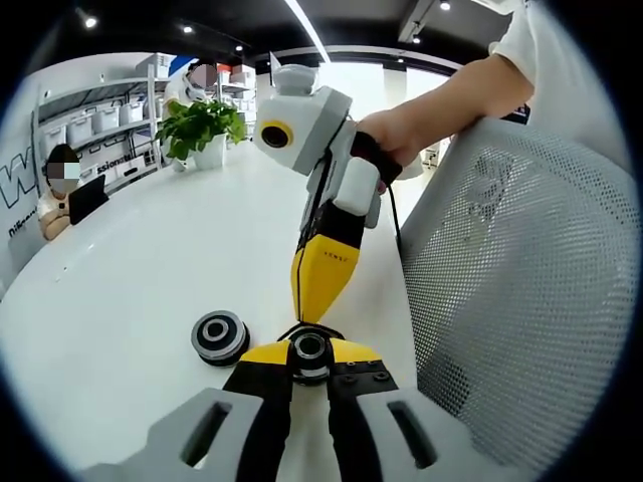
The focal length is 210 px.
Going straight from the surface at <282, 237> to the surface at <202, 214> covers 0.19 metres.
Along the camera's viewing axis, the surface at <302, 194> is 0.40 metres out.
The estimated depth of the surface at <202, 214> from the camera is 0.35 metres.
The photo places the surface at <306, 223> at a depth of 0.17 metres.
In this image, the depth of the surface at <425, 248> is roughly 0.22 metres.
The straight-line distance between the surface at <425, 248> and the surface at <306, 223> is 0.14 metres.
